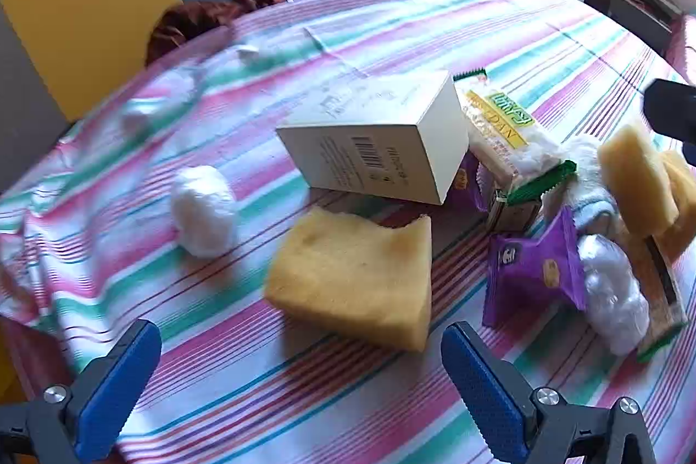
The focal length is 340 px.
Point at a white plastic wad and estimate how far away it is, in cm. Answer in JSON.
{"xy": [204, 210], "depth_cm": 18.9}
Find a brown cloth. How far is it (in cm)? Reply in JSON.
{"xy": [215, 14], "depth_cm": 44.9}
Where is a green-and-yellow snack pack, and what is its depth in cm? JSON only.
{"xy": [506, 130], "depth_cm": 16.6}
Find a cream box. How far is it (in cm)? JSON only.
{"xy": [380, 141], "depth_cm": 15.3}
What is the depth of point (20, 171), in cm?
64.5
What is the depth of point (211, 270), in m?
0.20
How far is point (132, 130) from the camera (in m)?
0.27
